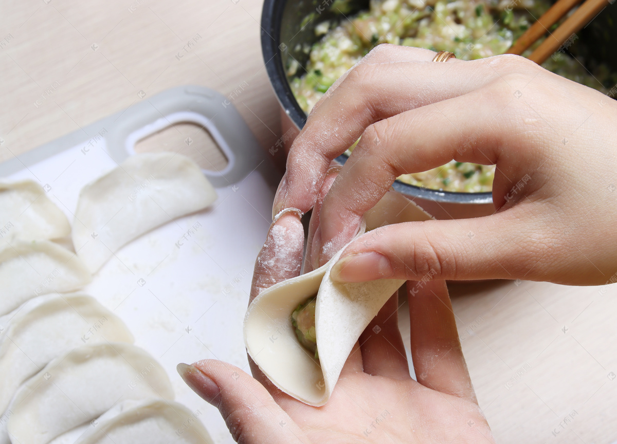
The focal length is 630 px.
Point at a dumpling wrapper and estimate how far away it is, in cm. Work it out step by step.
Position in the image: (329, 317)
Endpoints: (271, 380), (410, 202)
Apparent size = √((410 - 271)² + (380 - 202)²) = 226 px
Physical size ≈ 7.5 cm
Depth = focal length × physical size / apparent size = 630 × 7.5 / 226 = 20.9 cm
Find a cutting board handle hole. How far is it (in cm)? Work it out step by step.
Position in the image: (186, 145)
Endpoints: (137, 141), (228, 160)
Apparent size = √((228 - 137)² + (160 - 141)²) = 93 px
Physical size ≈ 4.4 cm
Depth = focal length × physical size / apparent size = 630 × 4.4 / 93 = 29.8 cm
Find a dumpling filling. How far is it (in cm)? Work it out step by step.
Position in the image: (306, 324)
Endpoints: (303, 302), (315, 358)
Apparent size = √((315 - 303)² + (358 - 302)²) = 57 px
Physical size ≈ 2.0 cm
Depth = focal length × physical size / apparent size = 630 × 2.0 / 57 = 22.1 cm
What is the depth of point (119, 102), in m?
0.30
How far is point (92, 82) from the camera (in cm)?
30.7
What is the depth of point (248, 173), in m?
0.29
